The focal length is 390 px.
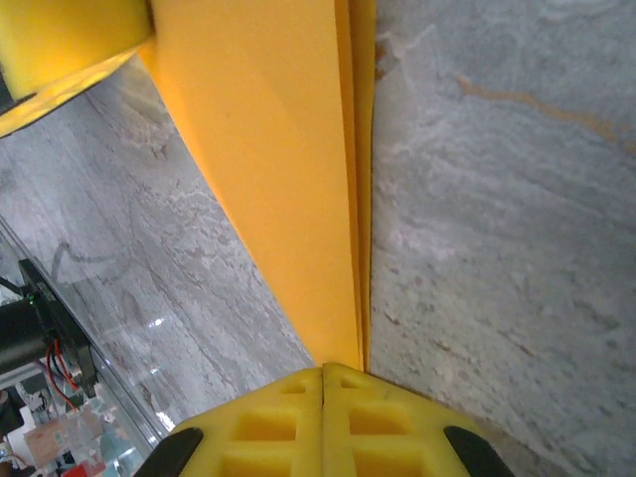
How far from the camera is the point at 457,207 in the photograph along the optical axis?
0.199 ft

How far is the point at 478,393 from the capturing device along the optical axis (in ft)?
0.222

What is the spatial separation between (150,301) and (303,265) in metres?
0.117

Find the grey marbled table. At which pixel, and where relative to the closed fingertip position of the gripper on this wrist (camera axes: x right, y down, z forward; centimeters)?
[496, 200], offset (2.5, -4.1, -3.7)

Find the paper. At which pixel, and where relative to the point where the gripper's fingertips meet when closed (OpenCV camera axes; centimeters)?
(268, 150), offset (-1.2, -5.5, -0.6)

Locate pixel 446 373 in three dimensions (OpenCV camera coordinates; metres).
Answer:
(0.023, 0.025, 0.071)

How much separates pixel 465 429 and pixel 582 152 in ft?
0.149

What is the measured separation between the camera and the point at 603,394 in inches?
2.10

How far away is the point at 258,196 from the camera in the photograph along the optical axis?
0.095m

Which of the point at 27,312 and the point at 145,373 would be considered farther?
the point at 27,312

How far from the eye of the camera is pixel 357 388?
80mm

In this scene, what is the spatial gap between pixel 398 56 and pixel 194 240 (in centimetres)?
9.2

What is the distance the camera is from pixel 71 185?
21.8 centimetres

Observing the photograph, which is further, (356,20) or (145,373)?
(145,373)

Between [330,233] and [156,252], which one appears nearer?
[330,233]

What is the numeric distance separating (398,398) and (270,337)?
48 millimetres

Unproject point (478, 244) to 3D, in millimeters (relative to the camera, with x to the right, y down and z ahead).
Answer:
(25, 1, 60)

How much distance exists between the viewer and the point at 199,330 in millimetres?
147

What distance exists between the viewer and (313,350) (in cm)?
9.7
